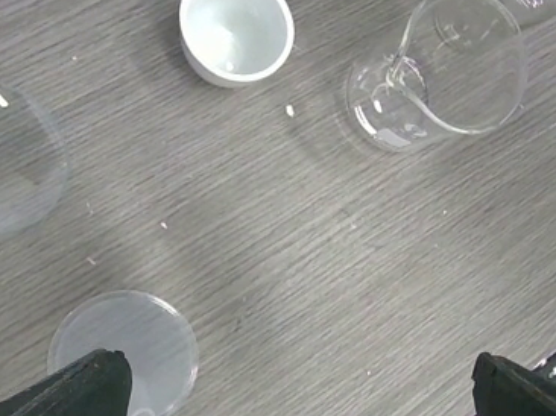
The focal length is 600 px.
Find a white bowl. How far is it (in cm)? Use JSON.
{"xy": [233, 15], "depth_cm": 24.9}
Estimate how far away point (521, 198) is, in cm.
33.2
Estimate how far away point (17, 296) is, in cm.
24.8
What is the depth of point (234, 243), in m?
0.28
